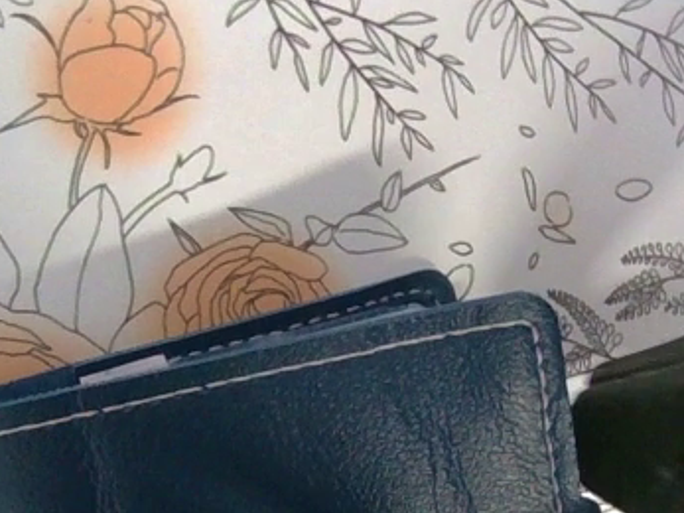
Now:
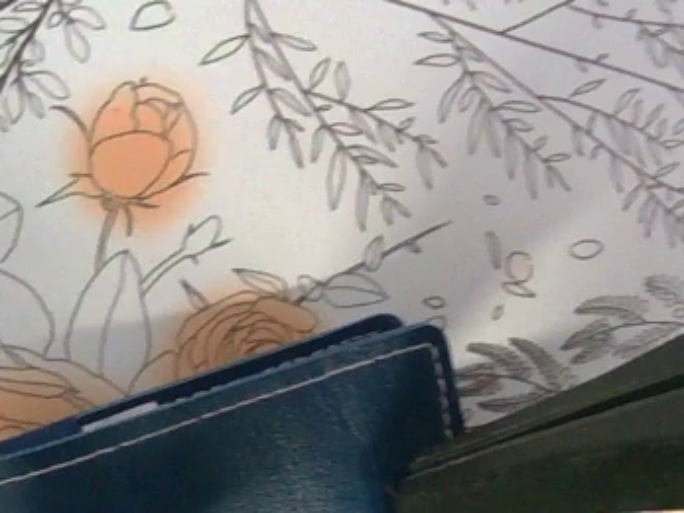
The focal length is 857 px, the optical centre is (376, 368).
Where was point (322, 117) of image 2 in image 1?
[331, 32]
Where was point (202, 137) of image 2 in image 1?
[190, 53]
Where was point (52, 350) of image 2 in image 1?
[18, 300]
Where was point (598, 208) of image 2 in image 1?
[648, 142]
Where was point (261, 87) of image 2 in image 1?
out of view
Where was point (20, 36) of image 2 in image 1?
out of view
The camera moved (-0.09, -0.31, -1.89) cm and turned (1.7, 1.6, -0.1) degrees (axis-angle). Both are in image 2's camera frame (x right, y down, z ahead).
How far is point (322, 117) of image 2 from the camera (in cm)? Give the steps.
Match in image 1: (331, 32)
Lens distortion: small
Without the rotation = (331, 32) rotated by (-1.7, -1.6, 0.1) degrees = (308, 60)
Shift in y = 60 - 117 = -57 px
Pixels from centre = 60 - 368 = -308 px
Depth = (focal length × move down - pixels from centre × move ahead) / shift = (857 × (-0.31) - (-308) × (-1.89)) / (-57) = (-265.67 - 582.12) / (-57) = -847.79 / (-57) = 14.9 cm
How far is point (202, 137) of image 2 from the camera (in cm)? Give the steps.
Match in image 1: (190, 53)
Lens distortion: small
Without the rotation = (190, 53) rotated by (-1.7, -1.6, 0.1) degrees = (167, 79)
Shift in y = 79 - 137 = -58 px
Pixels from centre = 79 - 368 = -289 px
Depth = (focal length × move down - pixels from centre × move ahead) / shift = (857 × (-0.31) - (-289) × (-1.89)) / (-58) = (-265.67 - 546.21) / (-58) = -811.88 / (-58) = 14.0 cm
